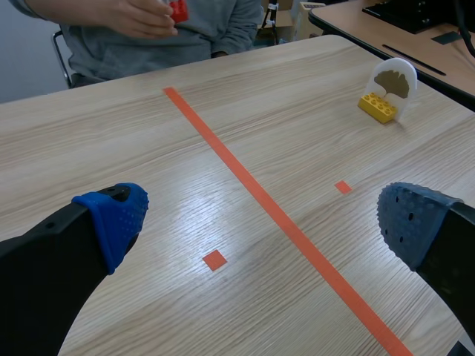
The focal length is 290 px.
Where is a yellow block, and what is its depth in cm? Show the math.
Position in the image: (378, 108)
Opposite edges: (362, 97), (394, 119)
Size in pixels = √((394 - 362)² + (119 - 97)²) = 39 px
True size ≈ 6.9 cm
Depth = focal length × true size / size in pixels = 290 × 6.9 / 39 = 51.3 cm
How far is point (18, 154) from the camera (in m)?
0.377
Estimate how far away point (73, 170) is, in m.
0.372
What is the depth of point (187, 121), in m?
0.459
